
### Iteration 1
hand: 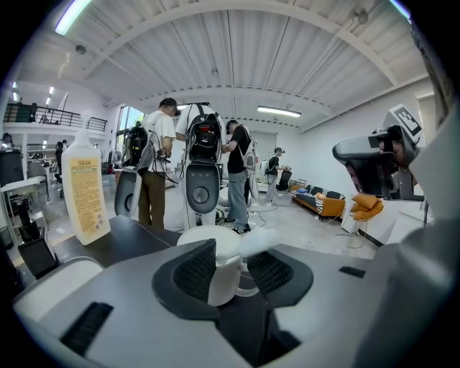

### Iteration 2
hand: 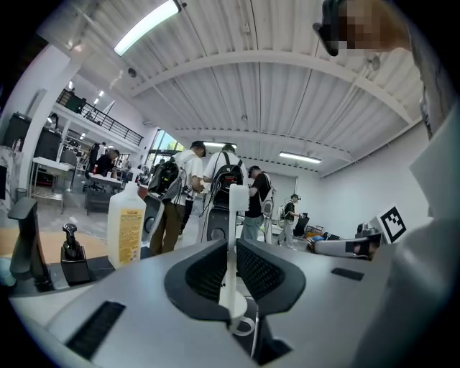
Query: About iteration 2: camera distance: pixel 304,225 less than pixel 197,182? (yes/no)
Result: no
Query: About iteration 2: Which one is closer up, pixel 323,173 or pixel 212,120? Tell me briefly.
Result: Pixel 212,120.
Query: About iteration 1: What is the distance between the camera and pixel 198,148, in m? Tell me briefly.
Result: Approximately 0.92 m.
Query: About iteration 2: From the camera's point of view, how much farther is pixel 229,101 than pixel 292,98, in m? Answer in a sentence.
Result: Depth difference is 0.50 m.
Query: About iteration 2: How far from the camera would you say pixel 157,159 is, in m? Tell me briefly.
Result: 4.51 m, roughly.
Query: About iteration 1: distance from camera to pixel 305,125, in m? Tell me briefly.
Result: Roughly 3.33 m.
